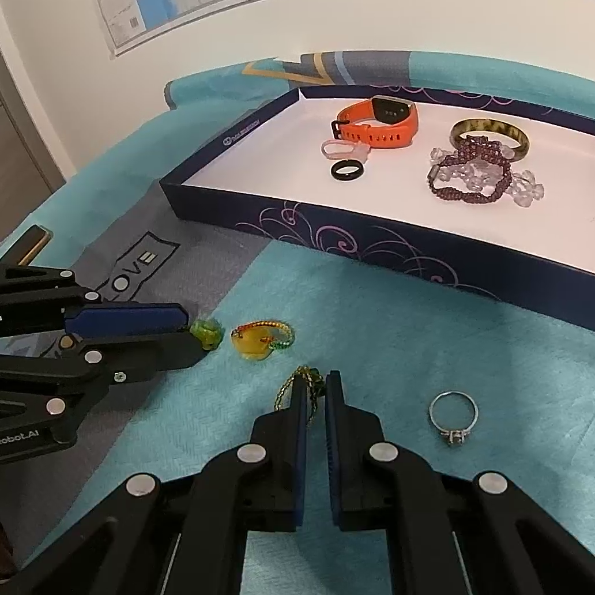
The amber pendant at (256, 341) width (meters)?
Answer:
0.016 m.
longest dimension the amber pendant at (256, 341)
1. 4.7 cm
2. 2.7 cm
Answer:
2
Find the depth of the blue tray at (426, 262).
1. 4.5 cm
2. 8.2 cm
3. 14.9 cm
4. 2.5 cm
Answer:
3
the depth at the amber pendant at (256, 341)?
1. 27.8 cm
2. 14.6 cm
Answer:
2
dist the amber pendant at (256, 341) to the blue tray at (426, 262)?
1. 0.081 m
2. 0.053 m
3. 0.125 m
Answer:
1
